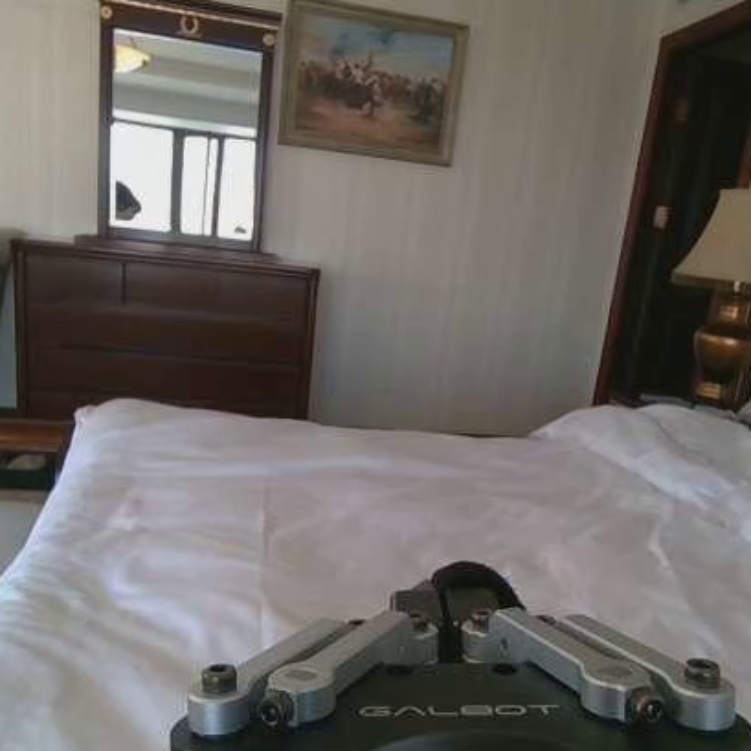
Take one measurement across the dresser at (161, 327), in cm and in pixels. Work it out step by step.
True size: about 114.1 cm
Edges: (17, 327), (313, 327)
Size in pixels = 313 - 17 = 296 px
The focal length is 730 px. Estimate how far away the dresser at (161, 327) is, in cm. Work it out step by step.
Distance = focal length * true size / size in pixels = 730 * 114.1 / 296 = 281.4 cm
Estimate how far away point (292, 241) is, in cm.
335.4
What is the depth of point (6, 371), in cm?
318.6
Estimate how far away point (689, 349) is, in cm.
353.0
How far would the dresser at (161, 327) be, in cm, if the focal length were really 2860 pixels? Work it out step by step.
Distance = focal length * true size / size in pixels = 2860 * 114.1 / 296 = 1102.5 cm
